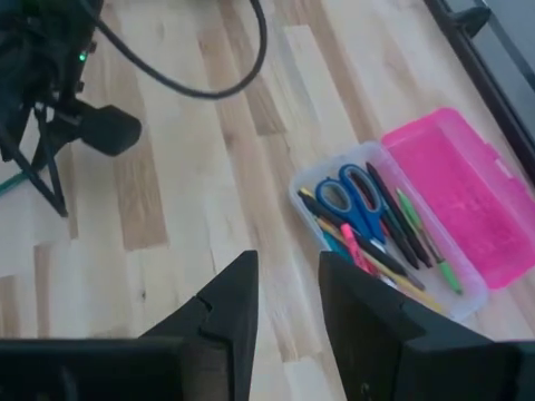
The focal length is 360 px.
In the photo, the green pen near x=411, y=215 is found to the right of the gripper.
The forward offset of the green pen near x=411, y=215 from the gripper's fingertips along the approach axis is 291 millimeters.
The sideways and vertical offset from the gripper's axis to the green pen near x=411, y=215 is 170 millimeters to the right and 105 millimeters down.
